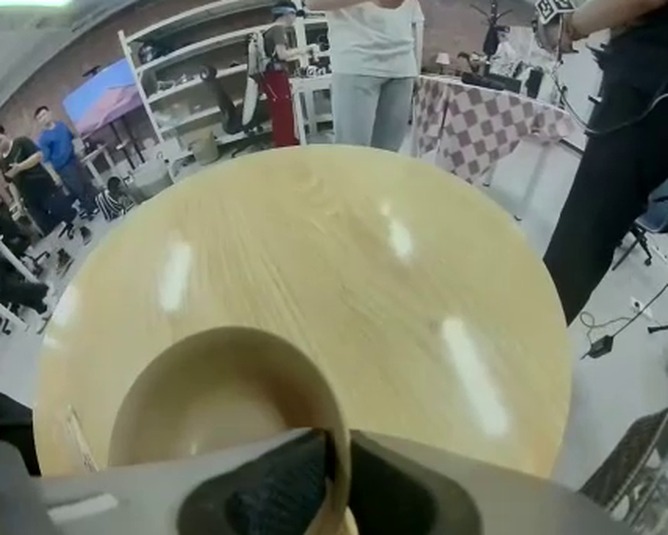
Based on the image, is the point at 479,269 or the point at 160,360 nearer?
the point at 160,360

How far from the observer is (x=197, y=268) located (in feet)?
0.774

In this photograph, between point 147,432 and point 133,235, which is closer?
point 147,432

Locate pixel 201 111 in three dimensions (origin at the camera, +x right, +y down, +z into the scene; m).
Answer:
(-1.584, -1.941, 2.478)

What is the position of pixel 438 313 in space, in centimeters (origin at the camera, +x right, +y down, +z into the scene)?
(8.2, 3.4, 17.1)

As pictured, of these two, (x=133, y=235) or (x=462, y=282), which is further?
(x=133, y=235)

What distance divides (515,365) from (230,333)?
0.639ft

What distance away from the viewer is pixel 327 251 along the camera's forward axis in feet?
0.757

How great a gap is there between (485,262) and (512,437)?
0.504ft

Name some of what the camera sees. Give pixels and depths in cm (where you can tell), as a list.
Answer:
- shallow light wooden bowl (199, 390): 12.4 cm
- red-and-white checked cloth (477, 125): 101.3 cm
- round pale wooden table (351, 258): 22.0 cm
- black metal mesh chair (646, 456)

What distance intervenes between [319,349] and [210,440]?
0.317 feet

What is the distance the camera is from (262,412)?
0.404 feet

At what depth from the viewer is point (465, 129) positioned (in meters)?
1.028

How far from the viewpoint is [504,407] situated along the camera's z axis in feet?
0.377

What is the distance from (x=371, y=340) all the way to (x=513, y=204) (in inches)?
80.07

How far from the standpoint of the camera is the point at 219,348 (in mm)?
128

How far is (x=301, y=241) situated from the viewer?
0.245 metres

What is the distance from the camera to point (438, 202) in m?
0.273
